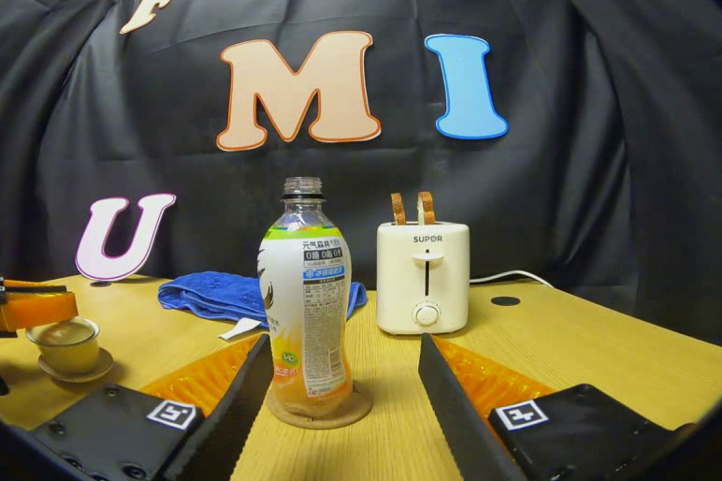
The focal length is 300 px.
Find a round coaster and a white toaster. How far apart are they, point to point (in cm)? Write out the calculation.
Round coaster: pixel (320, 415), depth: about 19.3 cm
White toaster: pixel (423, 277), depth: about 36.8 cm
Offset across the image: about 15.0 cm
Depth offset = 36.8 - 19.3 = 17.5 cm
Straight-line distance = sqrt(offset across the image^2 + depth offset^2) = sqrt(15.0^2 + 17.5^2) = 23.0 cm
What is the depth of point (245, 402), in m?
0.09
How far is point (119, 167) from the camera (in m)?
0.80
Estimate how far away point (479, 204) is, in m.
0.68
